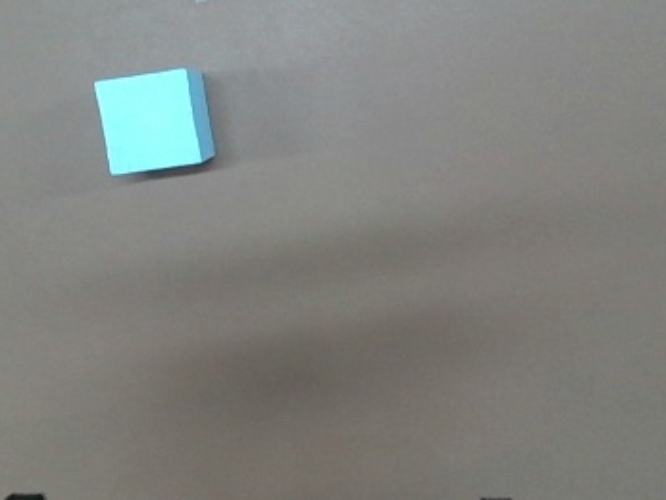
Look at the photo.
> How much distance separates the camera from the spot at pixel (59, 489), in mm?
roughly 570 millimeters
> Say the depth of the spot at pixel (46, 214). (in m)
roughly 0.52 meters
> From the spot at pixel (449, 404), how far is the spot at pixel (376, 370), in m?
roughly 0.06 meters
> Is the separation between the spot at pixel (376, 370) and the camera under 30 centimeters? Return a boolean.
false
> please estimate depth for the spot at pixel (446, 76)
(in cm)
roughly 50 centimeters
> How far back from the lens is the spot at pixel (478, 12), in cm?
roughly 49 centimeters
